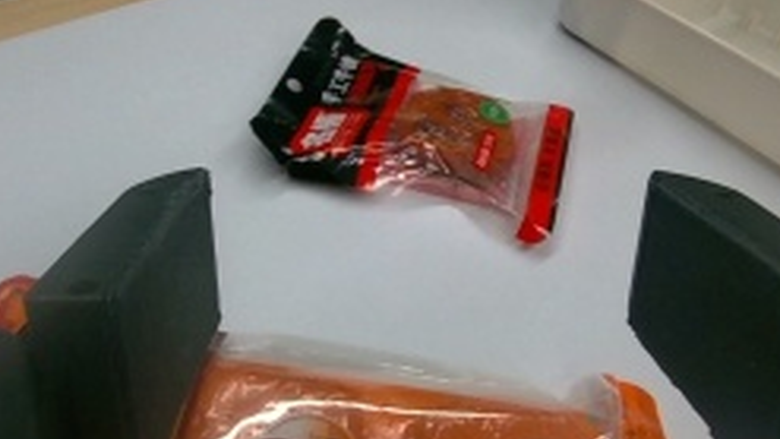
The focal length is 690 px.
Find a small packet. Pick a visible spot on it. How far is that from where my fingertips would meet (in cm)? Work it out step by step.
Where the fingertips would meet: pixel (415, 217), depth ≈ 10.8 cm
Small packet: pixel (367, 124), depth ≈ 34.1 cm
Ahead = object depth - fingertip depth = 34.1 - 10.8 = 23.3 cm
Right of the fingertips ≈ -1.3 cm
Down from the fingertips ≈ -5.6 cm
Distance = √(ahead² + right² + down²) = √(23.3² + (-1.3)² + (-5.6)²) = 24.0 cm
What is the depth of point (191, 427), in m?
0.226
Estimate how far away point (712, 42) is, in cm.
37.2
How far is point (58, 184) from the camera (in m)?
0.313
